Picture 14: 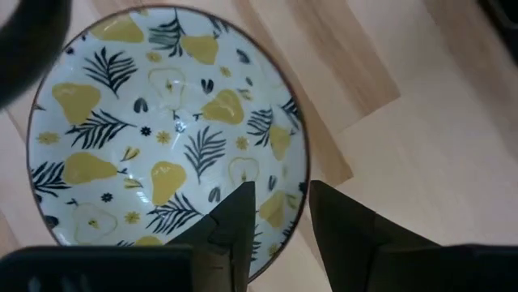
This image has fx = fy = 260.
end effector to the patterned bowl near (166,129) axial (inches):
2.1
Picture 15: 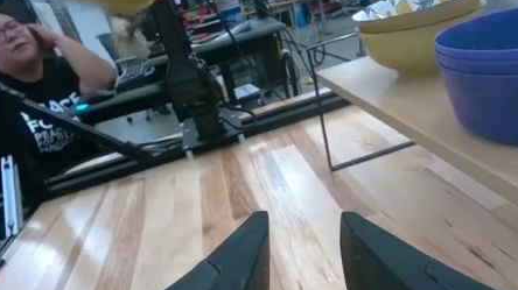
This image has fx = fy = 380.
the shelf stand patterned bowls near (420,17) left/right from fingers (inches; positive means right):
4.5
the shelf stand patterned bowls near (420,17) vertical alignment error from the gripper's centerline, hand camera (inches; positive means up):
2.2
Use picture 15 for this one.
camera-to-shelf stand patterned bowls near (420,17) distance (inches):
12.3
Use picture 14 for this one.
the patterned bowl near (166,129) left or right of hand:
left
